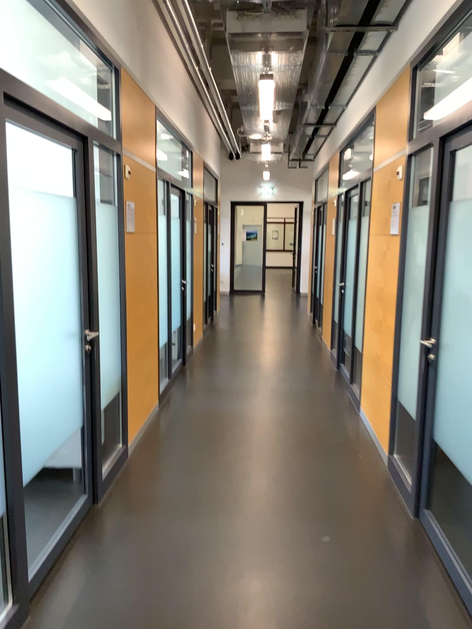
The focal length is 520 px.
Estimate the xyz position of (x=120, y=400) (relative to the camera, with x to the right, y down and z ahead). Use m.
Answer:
(-0.79, 0.64, 3.62)

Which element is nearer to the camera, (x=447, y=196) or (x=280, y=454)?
(x=447, y=196)

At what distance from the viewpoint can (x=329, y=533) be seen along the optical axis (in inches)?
109

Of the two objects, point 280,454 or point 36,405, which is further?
point 280,454

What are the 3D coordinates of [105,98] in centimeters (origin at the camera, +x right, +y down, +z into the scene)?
(-93, -150, 374)

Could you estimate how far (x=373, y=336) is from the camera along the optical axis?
3.99 meters

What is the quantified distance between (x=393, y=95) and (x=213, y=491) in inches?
114

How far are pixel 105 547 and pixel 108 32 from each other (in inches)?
115

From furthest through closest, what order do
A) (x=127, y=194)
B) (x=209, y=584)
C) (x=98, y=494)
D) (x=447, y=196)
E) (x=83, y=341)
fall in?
(x=127, y=194) > (x=98, y=494) > (x=83, y=341) > (x=447, y=196) > (x=209, y=584)

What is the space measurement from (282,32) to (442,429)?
3157 mm

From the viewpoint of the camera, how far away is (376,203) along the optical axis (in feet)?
12.9

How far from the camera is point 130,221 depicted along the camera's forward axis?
3666 millimetres

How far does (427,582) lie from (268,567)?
731 mm

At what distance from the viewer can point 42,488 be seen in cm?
319

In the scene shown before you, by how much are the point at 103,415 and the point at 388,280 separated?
80.5 inches

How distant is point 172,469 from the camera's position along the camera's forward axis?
3.51 m

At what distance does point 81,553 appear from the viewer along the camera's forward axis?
2.57 m

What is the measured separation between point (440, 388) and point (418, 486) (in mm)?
636

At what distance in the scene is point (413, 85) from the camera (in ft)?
10.3

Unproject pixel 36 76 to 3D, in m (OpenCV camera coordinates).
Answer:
(-1.34, -1.56, 3.53)

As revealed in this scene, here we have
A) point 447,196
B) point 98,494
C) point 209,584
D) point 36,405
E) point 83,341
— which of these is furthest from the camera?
point 36,405

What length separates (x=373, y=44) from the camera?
12.7 ft

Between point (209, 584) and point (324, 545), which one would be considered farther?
point (324, 545)
